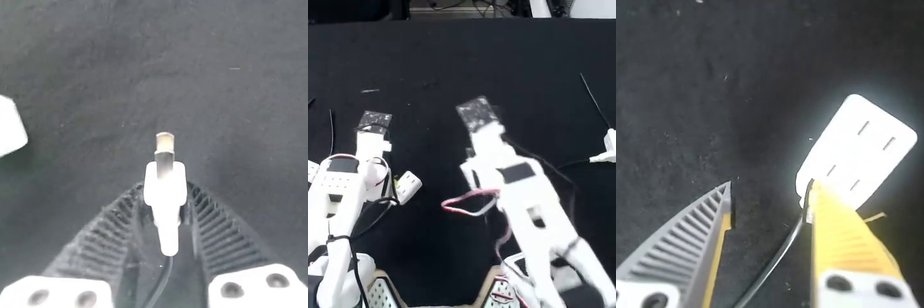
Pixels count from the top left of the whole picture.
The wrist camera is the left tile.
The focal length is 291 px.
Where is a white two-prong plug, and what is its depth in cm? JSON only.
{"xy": [165, 183], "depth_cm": 11.1}
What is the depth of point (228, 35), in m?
0.175
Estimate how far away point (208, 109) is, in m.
0.173
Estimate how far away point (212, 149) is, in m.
0.173
